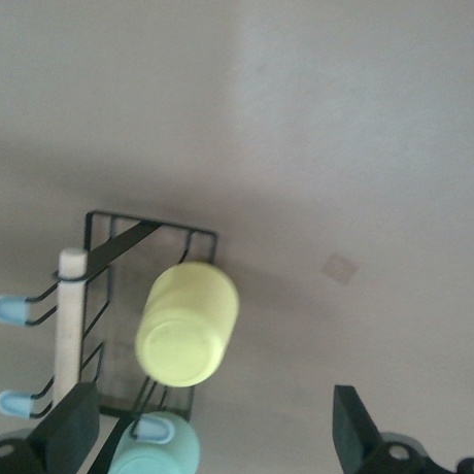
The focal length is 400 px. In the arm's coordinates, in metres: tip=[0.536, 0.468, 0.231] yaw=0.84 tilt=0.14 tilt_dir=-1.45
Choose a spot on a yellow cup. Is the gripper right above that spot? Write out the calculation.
Yellow cup: pixel (193, 304)
Going straight down, the gripper lands at: (255, 256)
Offset right in the image ≈ -0.034 m
Offset up in the image ≈ -0.002 m
Image right, in the arm's axes = (cos(yaw), sin(yaw)) = (cos(0.84), sin(0.84)) = (0.667, 0.745)
Image up, in the arm's axes = (-sin(yaw), cos(yaw)) = (-0.745, 0.667)
Move = offset right * image right + offset up * image up = -0.034 * (0.667, 0.745) + (-0.002) * (-0.745, 0.667) = (-0.021, -0.027) m
New position = tip + move = (0.536, 0.468) + (-0.021, -0.027) = (0.515, 0.441) m
Length of the move = sqrt((-0.021)^2 + (-0.027)^2) = 0.034 m
Lined up (within 0.02 m)? 0.034 >= 0.02, so no
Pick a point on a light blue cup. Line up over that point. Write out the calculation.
Light blue cup: pixel (154, 464)
Going straight down, the gripper lands at: (255, 256)
Offset right in the image ≈ -0.064 m
Offset up in the image ≈ -0.115 m
Image right, in the arm's axes = (cos(yaw), sin(yaw)) = (cos(0.84), sin(0.84)) = (0.667, 0.745)
Image up, in the arm's axes = (-sin(yaw), cos(yaw)) = (-0.745, 0.667)
Move = offset right * image right + offset up * image up = -0.064 * (0.667, 0.745) + (-0.115) * (-0.745, 0.667) = (0.043, -0.124) m
New position = tip + move = (0.536, 0.468) + (0.043, -0.124) = (0.579, 0.344) m
Length of the move = sqrt(0.043^2 + (-0.124)^2) = 0.131 m
Lined up before moving (within 0.02 m)? 0.131 >= 0.02, so no
